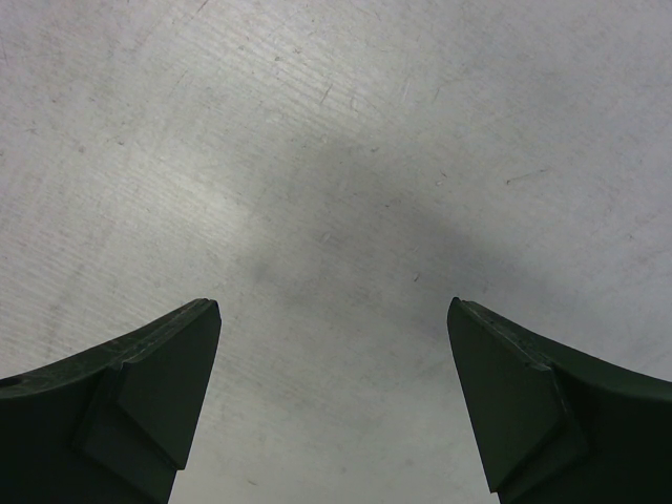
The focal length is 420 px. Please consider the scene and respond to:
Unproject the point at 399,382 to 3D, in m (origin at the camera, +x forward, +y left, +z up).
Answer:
(0.240, -0.038, -0.077)

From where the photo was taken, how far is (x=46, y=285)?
0.22 meters

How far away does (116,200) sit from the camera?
0.21 metres

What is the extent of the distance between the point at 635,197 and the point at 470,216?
0.286ft

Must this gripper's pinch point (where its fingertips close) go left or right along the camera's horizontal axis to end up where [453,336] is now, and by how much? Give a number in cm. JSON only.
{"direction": "right", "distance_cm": 4.4}

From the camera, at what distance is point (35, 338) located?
0.755 feet

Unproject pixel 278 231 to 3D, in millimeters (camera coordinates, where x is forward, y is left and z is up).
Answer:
(216, 29, 10)

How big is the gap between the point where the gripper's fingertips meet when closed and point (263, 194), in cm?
8.4

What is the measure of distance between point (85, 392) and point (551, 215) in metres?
0.22

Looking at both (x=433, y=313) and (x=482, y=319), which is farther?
(x=433, y=313)

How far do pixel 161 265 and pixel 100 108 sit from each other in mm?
82

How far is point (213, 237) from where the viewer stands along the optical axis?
216 mm

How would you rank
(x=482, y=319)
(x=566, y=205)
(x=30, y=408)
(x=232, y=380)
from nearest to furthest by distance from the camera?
1. (x=30, y=408)
2. (x=482, y=319)
3. (x=566, y=205)
4. (x=232, y=380)

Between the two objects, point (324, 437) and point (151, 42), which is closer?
point (151, 42)

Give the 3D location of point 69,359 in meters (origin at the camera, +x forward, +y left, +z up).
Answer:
(0.088, 0.057, -0.023)

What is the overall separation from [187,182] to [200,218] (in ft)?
0.06

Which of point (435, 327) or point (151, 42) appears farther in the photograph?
point (435, 327)

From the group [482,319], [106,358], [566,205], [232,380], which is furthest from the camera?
[232,380]

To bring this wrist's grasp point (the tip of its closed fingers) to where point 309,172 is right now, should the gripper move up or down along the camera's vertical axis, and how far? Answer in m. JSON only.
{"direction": "up", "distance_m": 0.058}

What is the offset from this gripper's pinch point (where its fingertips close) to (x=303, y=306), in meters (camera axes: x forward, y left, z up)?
(0.078, 0.013, -0.012)

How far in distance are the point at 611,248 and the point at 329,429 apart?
0.19 metres

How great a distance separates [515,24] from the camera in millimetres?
192

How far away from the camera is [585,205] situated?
21.4cm

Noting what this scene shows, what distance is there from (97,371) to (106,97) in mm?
166

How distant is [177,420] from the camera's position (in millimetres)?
109

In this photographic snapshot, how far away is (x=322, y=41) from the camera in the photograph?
0.632 ft

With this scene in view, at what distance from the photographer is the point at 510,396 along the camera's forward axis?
0.312 feet
